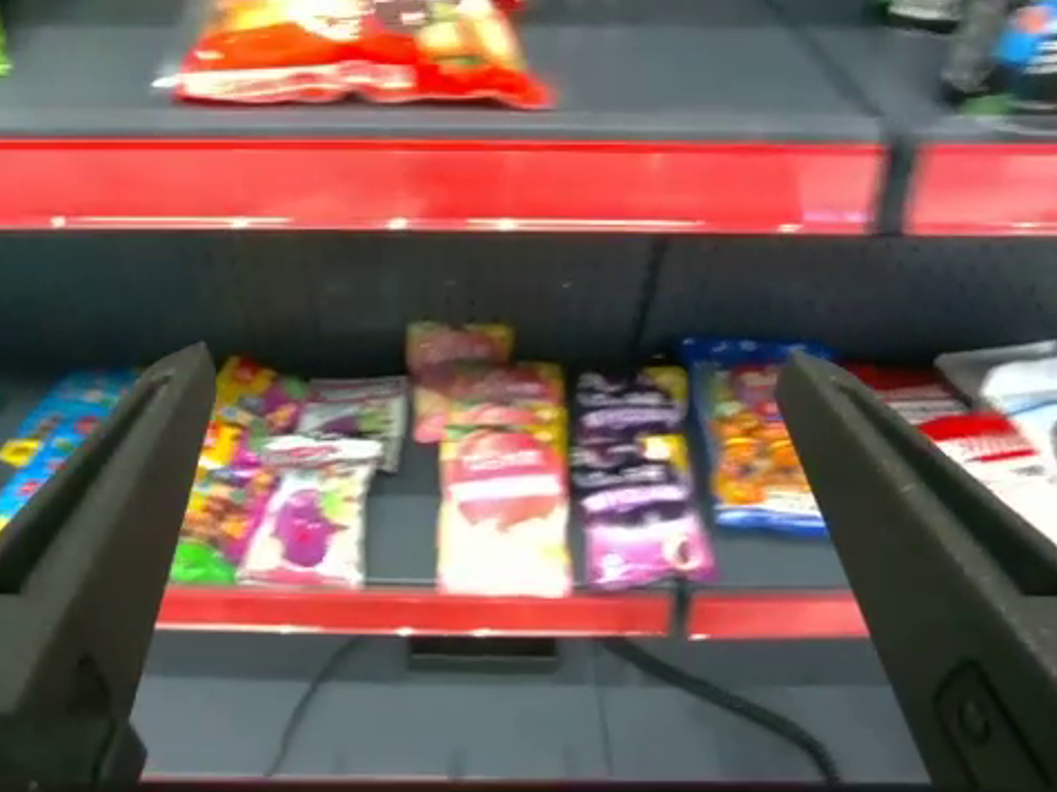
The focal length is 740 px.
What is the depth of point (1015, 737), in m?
0.074
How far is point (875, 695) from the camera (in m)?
0.967
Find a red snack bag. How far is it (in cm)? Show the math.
Position in the image: (297, 47)
Opposite edges: (197, 44), (520, 51)
Size in the image = √((520 − 197)² + (51 − 44)²) = 323 px
Physical size ≈ 15.6 cm
Depth = focal length × physical size / size in the image = 740 × 15.6 / 323 = 35.7 cm
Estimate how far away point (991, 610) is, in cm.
7.7
